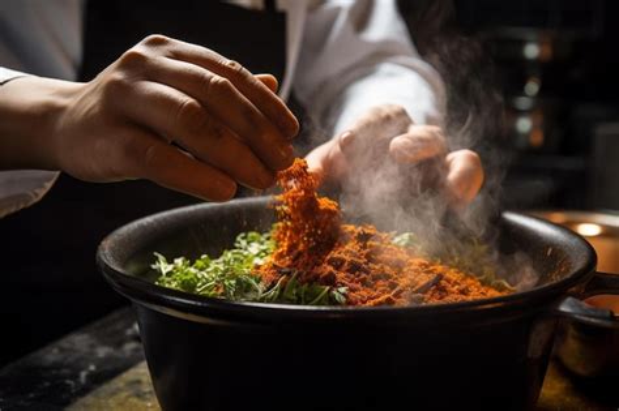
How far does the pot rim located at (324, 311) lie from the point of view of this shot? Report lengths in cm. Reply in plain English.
Looks like 59.6 cm.

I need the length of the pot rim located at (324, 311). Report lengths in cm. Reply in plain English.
27.0 cm.

